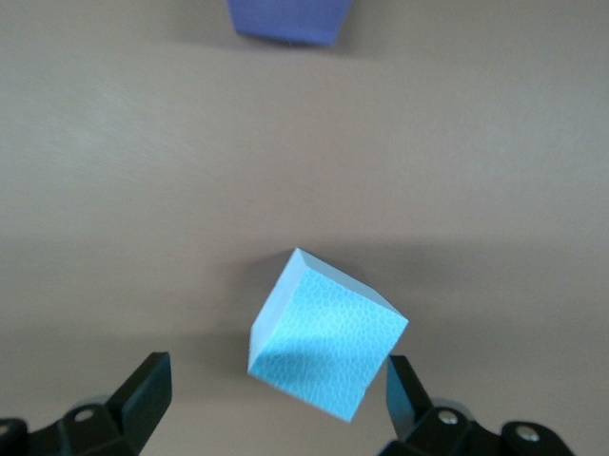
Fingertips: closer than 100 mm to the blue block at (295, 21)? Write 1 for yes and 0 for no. 0
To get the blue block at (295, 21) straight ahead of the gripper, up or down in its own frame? up
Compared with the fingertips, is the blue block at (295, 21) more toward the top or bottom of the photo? top
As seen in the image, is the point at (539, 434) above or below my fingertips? below
